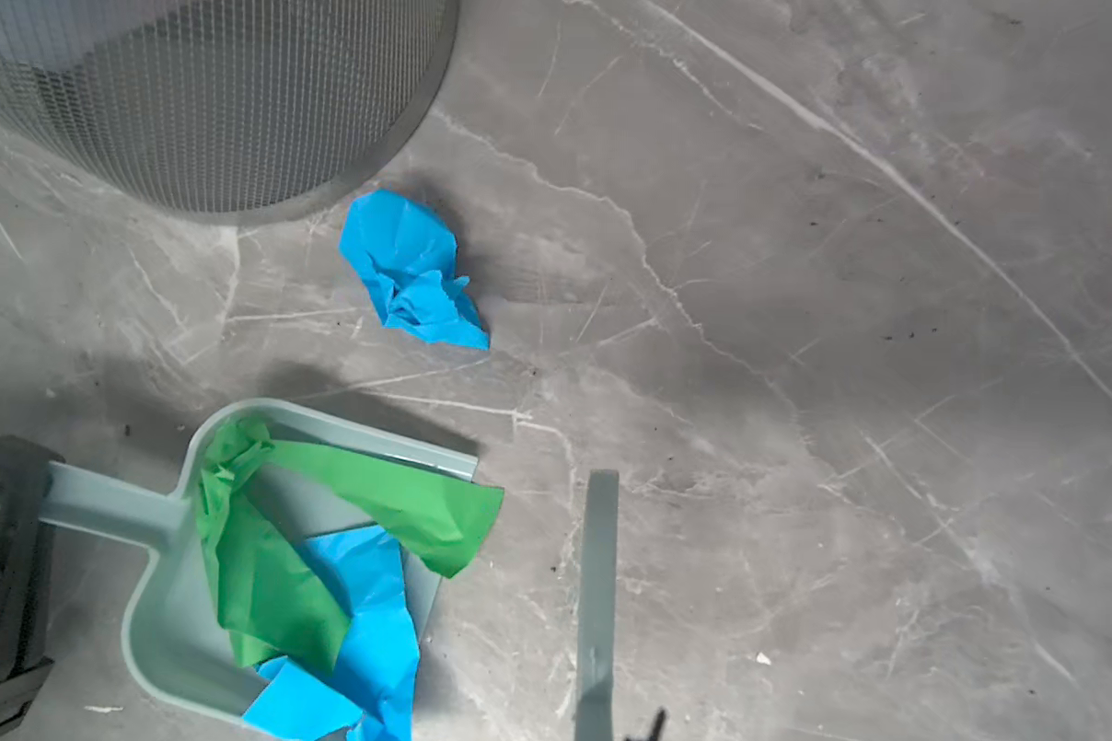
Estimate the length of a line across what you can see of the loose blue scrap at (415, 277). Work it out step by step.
True size ≈ 4.4 cm
Edge pixels: (372, 303), (456, 254)
Size in the image = √((456 − 372)² + (303 − 254)²) = 97 px
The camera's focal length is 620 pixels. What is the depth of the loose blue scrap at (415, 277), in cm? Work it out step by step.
Depth = focal length × true size ÷ size in the image = 620 × 4.4 ÷ 97 = 28.1 cm
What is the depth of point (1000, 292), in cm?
28.1
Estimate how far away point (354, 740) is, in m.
0.27
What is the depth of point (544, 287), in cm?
29.4
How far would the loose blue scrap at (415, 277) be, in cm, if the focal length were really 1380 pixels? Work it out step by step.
Depth = focal length × true size ÷ size in the image = 1380 × 4.4 ÷ 97 = 62.6 cm
